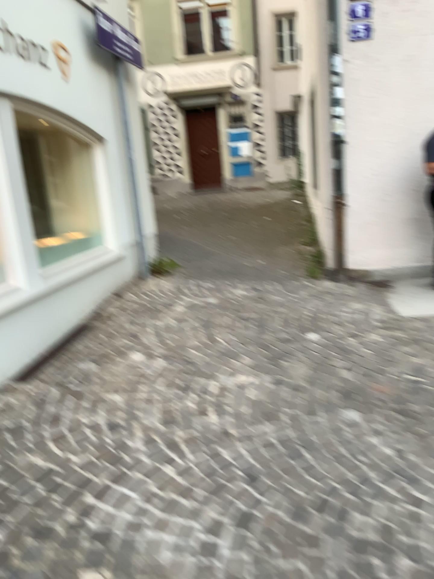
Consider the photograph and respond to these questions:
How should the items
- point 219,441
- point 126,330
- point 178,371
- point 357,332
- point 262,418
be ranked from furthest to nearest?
point 126,330
point 357,332
point 178,371
point 262,418
point 219,441

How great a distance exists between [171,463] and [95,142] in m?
3.50

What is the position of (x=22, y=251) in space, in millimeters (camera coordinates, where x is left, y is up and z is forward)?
(1403, 264, 3428)

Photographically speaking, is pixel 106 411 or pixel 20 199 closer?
pixel 106 411

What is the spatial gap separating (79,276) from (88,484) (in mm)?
2327

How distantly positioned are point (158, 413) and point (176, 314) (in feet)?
5.51

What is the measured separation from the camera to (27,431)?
2607 mm

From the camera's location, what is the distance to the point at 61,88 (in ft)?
13.0

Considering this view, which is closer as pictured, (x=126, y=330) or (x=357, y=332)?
(x=357, y=332)

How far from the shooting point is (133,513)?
79.1 inches

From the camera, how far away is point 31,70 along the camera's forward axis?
11.5ft

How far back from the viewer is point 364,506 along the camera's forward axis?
79.2 inches

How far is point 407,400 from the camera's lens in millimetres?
2789

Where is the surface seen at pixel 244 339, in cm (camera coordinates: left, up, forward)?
(-21, -40, 373)

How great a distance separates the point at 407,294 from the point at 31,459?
364cm

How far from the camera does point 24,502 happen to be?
2.09m

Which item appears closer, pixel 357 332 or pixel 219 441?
pixel 219 441

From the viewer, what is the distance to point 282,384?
3.03 meters

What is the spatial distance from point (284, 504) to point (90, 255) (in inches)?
129

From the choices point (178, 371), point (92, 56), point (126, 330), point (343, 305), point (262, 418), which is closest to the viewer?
point (262, 418)

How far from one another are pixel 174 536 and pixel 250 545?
30cm

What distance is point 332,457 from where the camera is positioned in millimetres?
2332

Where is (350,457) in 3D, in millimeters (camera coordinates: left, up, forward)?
(-646, -825, 2328)
